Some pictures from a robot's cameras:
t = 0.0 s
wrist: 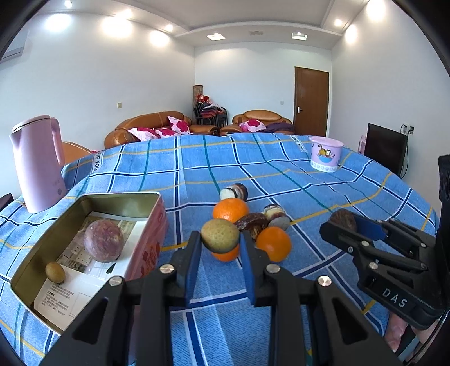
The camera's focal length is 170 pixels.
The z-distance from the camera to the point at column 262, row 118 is 3.52 meters.
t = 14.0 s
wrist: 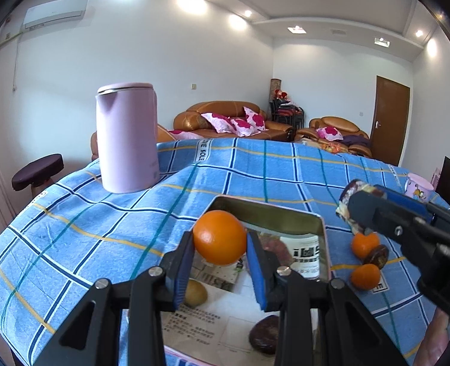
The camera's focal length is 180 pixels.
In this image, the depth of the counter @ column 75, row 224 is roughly 0.22 meters.
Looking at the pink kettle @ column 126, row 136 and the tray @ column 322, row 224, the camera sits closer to the tray.
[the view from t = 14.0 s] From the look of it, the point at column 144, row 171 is 0.34 meters from the camera.
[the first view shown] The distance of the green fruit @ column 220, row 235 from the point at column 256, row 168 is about 0.32 meters.
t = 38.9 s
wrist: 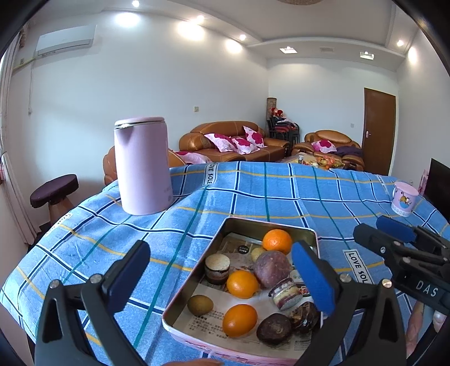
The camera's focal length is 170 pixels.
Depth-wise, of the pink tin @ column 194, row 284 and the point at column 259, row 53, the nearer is the pink tin @ column 194, row 284.
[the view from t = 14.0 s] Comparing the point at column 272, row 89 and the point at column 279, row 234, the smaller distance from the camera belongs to the point at column 279, row 234.
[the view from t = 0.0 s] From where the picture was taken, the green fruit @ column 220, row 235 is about 0.11 meters away.
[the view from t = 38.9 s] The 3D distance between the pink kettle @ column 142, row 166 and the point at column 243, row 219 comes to 0.23 meters.
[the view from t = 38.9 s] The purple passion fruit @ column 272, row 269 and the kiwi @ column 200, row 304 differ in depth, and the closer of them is the kiwi.
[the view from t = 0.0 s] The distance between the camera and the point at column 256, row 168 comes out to 0.41 meters.
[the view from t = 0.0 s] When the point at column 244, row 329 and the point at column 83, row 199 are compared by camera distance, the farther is the point at column 83, row 199.
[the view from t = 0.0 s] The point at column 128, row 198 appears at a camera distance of 0.22 meters.
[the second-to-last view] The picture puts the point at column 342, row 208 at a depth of 0.10 meters.
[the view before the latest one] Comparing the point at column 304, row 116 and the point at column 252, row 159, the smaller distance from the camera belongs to the point at column 252, row 159.
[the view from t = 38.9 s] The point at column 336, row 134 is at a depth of 3.03 meters.
